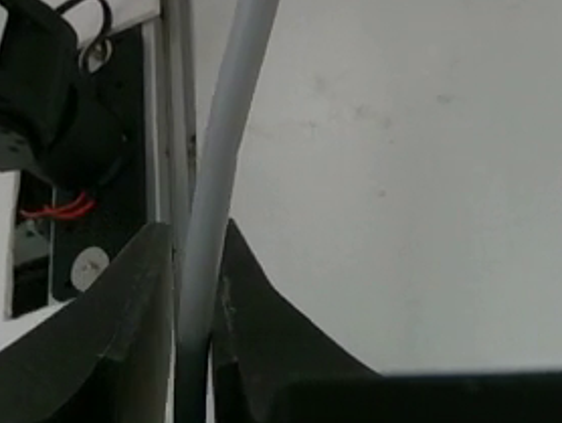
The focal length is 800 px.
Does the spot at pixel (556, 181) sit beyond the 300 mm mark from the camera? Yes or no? yes
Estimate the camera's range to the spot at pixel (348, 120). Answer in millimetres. 465 mm
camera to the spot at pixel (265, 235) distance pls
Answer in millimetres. 462 mm
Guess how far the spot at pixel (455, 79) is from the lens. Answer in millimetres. 443 mm
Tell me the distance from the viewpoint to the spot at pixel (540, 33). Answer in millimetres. 430 mm
